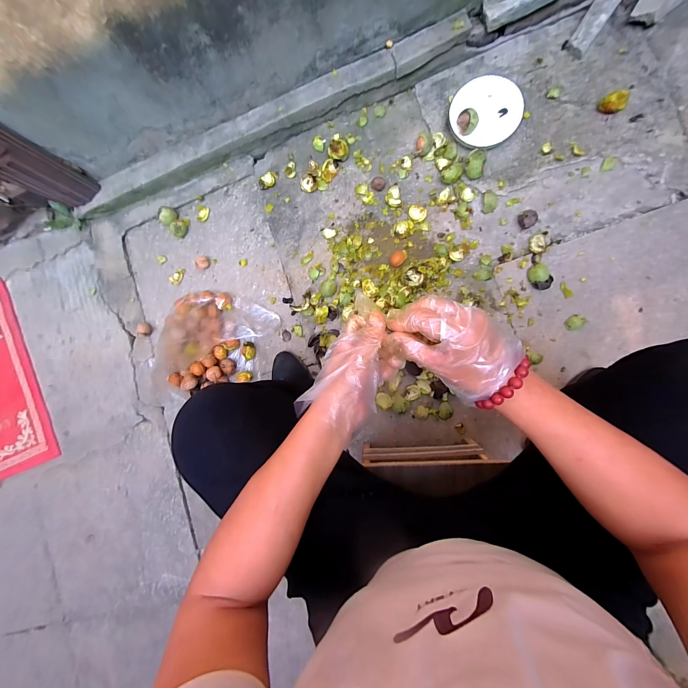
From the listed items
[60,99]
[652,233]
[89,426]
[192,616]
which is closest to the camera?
[192,616]

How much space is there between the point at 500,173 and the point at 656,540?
2.602ft

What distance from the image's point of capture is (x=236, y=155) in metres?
0.828

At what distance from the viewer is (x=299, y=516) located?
0.996ft

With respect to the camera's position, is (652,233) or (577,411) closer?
(577,411)

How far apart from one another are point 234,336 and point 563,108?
3.298 ft

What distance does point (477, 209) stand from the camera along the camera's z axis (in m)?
0.761

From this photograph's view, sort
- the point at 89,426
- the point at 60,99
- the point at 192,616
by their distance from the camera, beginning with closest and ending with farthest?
1. the point at 192,616
2. the point at 60,99
3. the point at 89,426

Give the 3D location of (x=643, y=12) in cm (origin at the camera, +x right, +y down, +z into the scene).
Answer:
(69.2, -76.8, 68.5)

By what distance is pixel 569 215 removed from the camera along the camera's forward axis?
0.727 m

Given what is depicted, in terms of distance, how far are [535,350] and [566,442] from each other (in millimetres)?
515

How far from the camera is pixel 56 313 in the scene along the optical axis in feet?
2.972

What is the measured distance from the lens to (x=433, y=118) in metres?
0.781

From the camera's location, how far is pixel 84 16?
51.5 cm

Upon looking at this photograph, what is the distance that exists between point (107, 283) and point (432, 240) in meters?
0.950

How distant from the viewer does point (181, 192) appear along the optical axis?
863 mm

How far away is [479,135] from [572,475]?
81.4 centimetres

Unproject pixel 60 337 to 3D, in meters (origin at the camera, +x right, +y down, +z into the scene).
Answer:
(-0.867, -0.019, 0.906)

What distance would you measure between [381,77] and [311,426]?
863 millimetres

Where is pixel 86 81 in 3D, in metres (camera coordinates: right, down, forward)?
(-0.530, -0.541, 0.610)

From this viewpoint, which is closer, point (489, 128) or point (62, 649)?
point (489, 128)

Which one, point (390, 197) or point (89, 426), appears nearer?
point (390, 197)

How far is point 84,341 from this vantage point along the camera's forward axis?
35.25 inches
